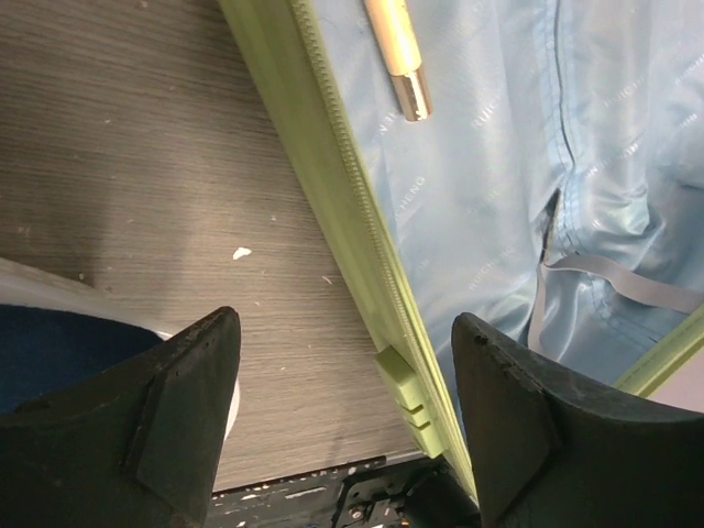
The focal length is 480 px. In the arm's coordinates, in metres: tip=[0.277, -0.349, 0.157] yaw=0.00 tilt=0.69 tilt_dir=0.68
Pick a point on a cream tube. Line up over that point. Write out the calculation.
Cream tube: at (392, 30)
Going straight down, the gripper lands at: (208, 203)
Offset right in the image ≈ 0.098 m
Offset up in the image ≈ 0.083 m
Image right, in the arm's axes = (cos(yaw), sin(yaw)) = (cos(0.00), sin(0.00)) = (1.000, 0.000)
Image up, in the arm's axes = (-sin(yaw), cos(yaw)) = (0.000, 1.000)
Move = offset right × image right + offset up × image up = 0.098 × (1.000, 0.000) + 0.083 × (0.000, 1.000) = (0.098, 0.083) m
Goal = tip + move = (0.277, -0.349) + (0.098, 0.083) = (0.375, -0.266) m
Distance to move = √(0.098² + 0.083²) = 0.128 m
Lined up to begin with (within 0.02 m)? 0.128 ≥ 0.02, so no
